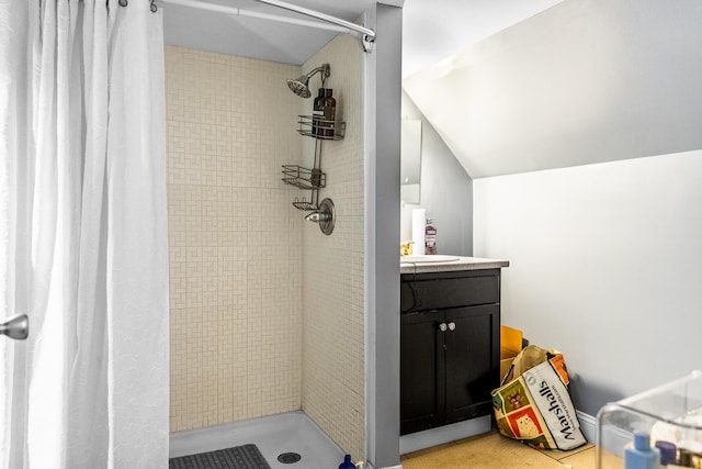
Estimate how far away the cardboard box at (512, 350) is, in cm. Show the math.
Endpoints: (503, 325), (503, 382)
Actual size ≈ 35.4 cm
Size in pixels = 382 - 325 = 57 px
Focal length ≈ 500 px
Distance = focal length × actual size / size in pixels = 500 × 35.4 / 57 = 310.5 cm
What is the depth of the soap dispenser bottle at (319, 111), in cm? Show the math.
Endpoints: (320, 87), (317, 135)
Actual size ≈ 22.5 cm
Size in pixels = √((320 - 317)² + (135 - 87)²) = 48 px
Distance = focal length × actual size / size in pixels = 500 × 22.5 / 48 = 234.4 cm
